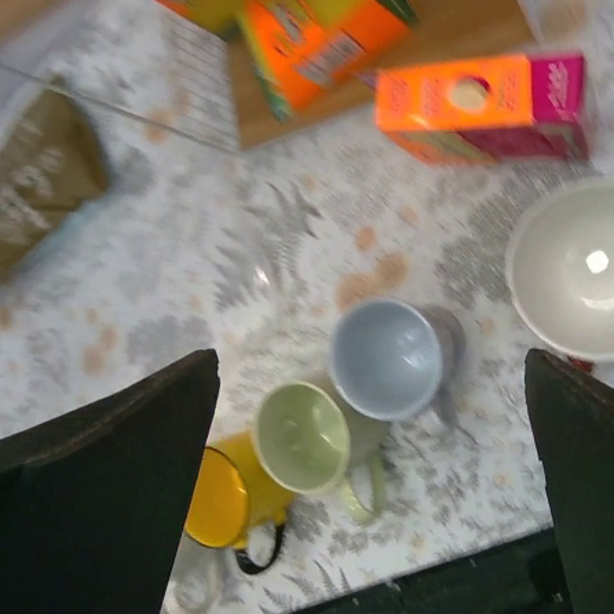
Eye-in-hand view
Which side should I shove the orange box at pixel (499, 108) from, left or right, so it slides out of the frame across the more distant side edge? right
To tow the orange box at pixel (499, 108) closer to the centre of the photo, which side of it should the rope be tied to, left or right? left
